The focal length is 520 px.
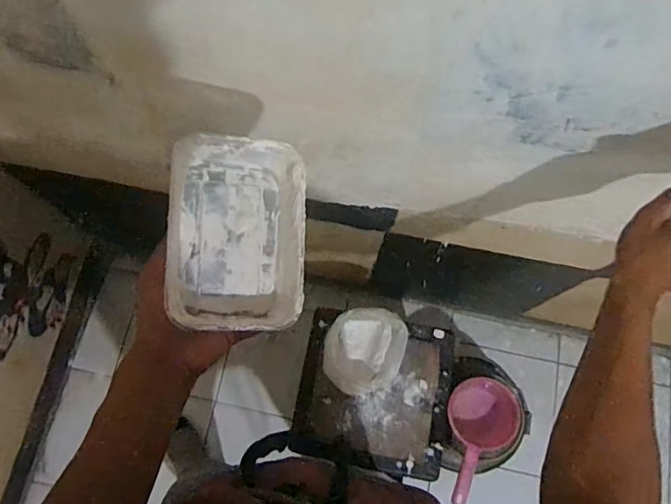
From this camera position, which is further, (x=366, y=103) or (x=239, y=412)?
(x=239, y=412)

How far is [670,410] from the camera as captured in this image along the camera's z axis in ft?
4.685

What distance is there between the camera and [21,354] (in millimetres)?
1164

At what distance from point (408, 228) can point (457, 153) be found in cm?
27.8

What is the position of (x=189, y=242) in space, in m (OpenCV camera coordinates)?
(-0.135, -0.008, 0.473)

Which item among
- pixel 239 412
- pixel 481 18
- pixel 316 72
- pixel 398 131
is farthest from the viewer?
pixel 239 412

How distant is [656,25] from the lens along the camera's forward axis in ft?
1.393

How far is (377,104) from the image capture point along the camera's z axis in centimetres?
59.3

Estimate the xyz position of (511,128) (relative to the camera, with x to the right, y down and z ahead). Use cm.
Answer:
(19.8, -13.9, 59.1)

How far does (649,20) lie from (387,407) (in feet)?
2.512

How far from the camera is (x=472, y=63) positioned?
0.503m

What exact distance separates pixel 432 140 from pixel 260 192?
9.96 inches

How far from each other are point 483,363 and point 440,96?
1003mm

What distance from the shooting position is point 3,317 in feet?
3.558

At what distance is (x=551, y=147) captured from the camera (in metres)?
0.616

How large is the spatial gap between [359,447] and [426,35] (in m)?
0.761

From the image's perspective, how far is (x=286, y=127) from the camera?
0.675 meters

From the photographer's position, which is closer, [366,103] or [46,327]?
[366,103]

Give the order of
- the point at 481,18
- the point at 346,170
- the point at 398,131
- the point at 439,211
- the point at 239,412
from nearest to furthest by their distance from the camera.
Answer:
the point at 481,18
the point at 398,131
the point at 346,170
the point at 439,211
the point at 239,412

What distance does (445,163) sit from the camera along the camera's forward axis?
0.695 m

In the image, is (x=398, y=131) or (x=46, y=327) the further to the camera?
(x=46, y=327)

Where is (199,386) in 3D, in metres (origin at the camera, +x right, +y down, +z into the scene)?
(-0.348, 0.344, 1.307)

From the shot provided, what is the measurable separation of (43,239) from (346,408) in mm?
800
